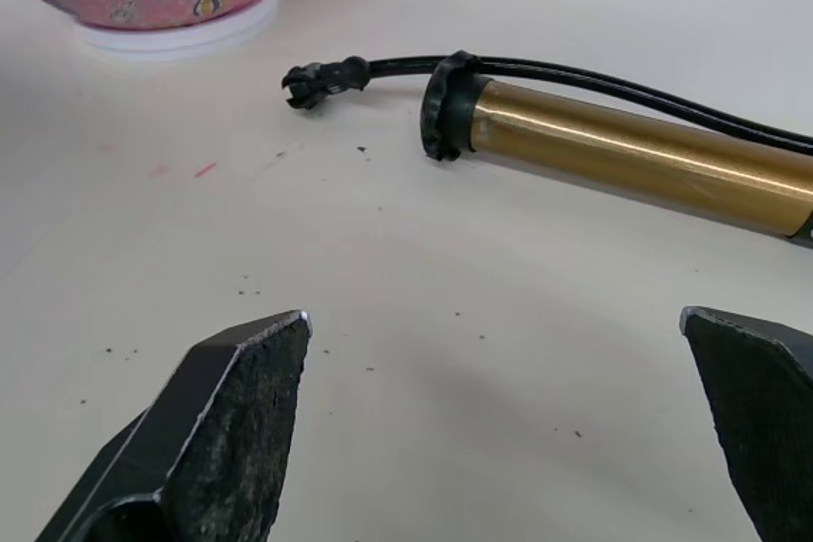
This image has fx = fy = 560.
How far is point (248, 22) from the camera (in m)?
0.356
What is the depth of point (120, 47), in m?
0.345
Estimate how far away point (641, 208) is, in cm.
23.6
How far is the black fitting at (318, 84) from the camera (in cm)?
28.7
